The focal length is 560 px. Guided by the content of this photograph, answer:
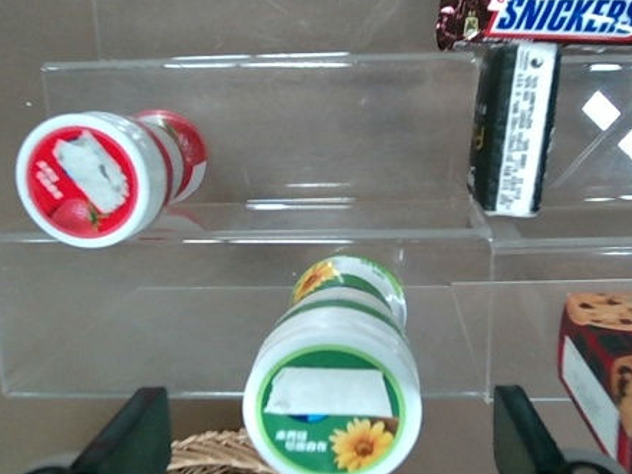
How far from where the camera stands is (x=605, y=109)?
34.3cm

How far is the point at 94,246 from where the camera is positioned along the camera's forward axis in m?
0.234

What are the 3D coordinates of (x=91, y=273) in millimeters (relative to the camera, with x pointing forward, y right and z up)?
(267, -103, -16)

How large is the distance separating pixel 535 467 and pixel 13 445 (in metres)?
0.479

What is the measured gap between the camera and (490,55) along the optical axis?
0.810 feet

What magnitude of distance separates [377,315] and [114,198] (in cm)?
11.6

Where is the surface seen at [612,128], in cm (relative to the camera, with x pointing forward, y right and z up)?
(34.6, 19.7, 7.2)

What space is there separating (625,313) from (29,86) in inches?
15.59

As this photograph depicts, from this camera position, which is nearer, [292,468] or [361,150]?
[292,468]

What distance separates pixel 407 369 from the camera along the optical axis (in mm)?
169

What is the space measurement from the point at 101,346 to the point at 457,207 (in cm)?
22.6

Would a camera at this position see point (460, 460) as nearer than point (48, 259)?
No

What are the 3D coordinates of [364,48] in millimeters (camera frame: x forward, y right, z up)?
(360, 32, 126)

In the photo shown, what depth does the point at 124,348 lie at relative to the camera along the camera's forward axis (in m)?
0.270

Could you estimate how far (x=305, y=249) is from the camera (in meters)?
0.261

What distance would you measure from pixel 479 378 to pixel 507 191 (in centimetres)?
8.8

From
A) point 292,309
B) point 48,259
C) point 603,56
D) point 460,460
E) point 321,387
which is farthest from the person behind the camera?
point 460,460

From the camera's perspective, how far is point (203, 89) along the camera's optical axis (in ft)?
1.227

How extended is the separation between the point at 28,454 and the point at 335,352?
0.409m

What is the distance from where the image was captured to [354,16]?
356mm

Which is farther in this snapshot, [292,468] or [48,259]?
[48,259]

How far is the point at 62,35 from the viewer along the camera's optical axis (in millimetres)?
385

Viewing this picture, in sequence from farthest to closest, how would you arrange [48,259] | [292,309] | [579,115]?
1. [579,115]
2. [48,259]
3. [292,309]
